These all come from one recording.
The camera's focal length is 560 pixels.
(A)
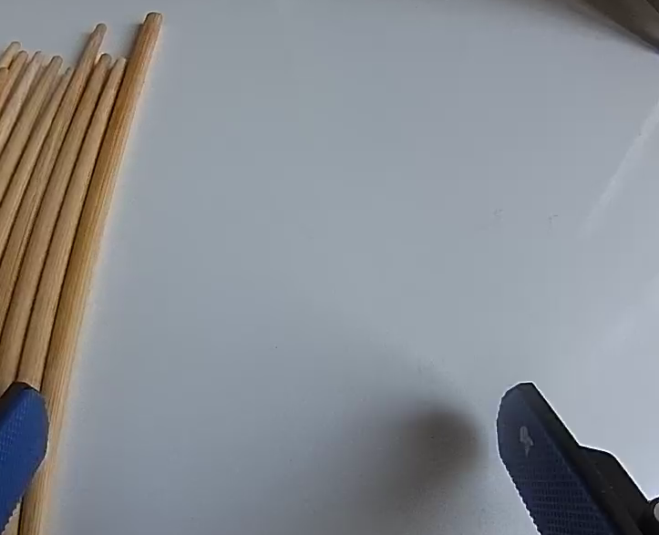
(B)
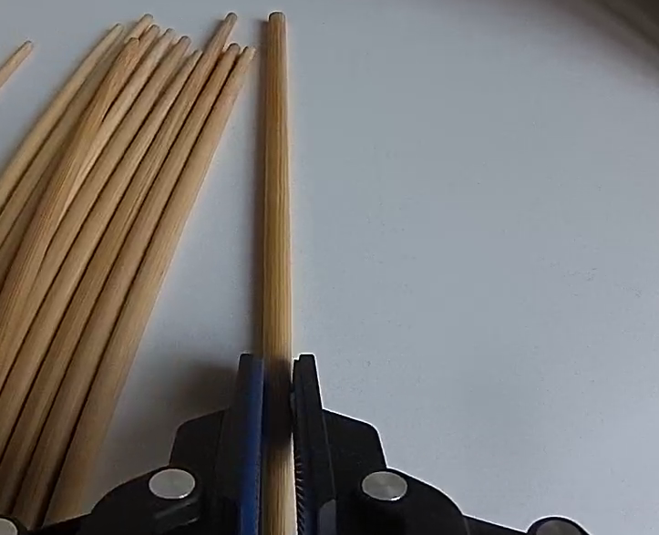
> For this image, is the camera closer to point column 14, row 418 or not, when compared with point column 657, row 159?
Yes
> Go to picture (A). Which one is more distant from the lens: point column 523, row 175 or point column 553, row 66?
Point column 553, row 66
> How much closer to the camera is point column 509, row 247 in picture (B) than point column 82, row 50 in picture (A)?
1.2 inches
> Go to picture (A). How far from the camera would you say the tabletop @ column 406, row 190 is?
Approximately 6.2 inches
